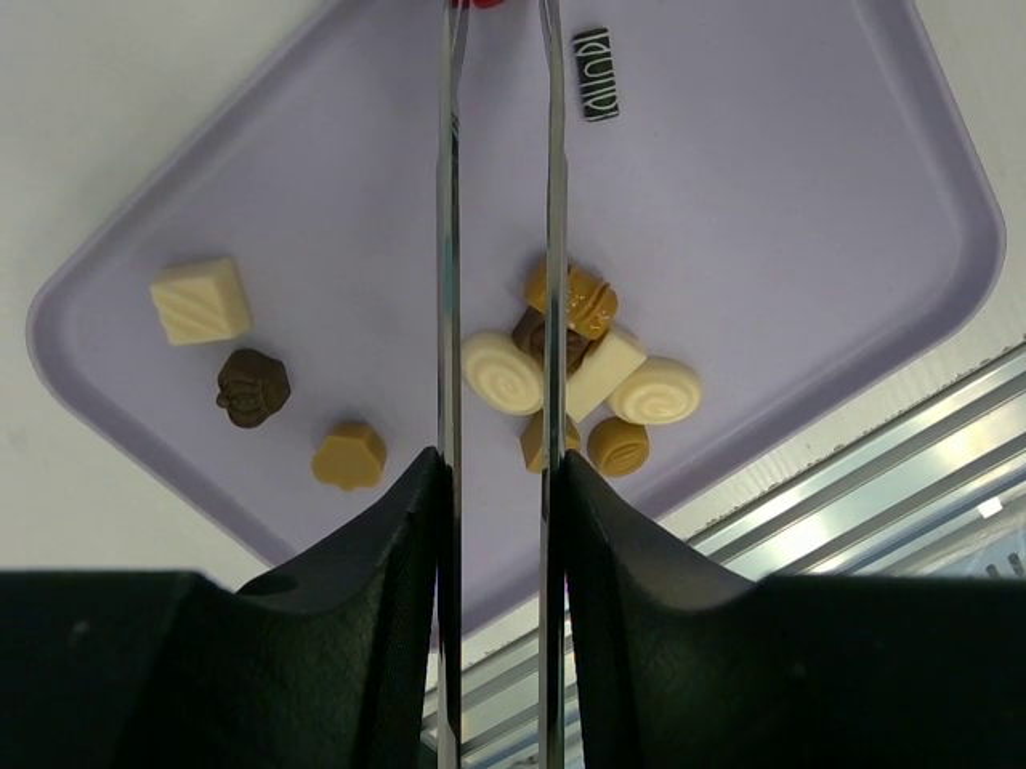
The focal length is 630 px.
camera to the cream cube at (197, 297) distance pls
[A] 21.2 centimetres
[B] 30.7 centimetres
[C] 14.7 centimetres
[D] 10.2 centimetres
A
What's the actual width across the cream cube at (197, 297)?
[A] 1.3 centimetres
[B] 2.8 centimetres
B
Could you estimate how far the lilac tray is from the camera?
[A] 22.3 centimetres
[B] 12.8 centimetres
A
If you measured straight from the cream cube at (197, 297) to the lilac tray at (786, 212) with a ruler, what would you get?
[A] 6.7 centimetres
[B] 20.7 centimetres
[C] 11.8 centimetres
[D] 36.4 centimetres
B
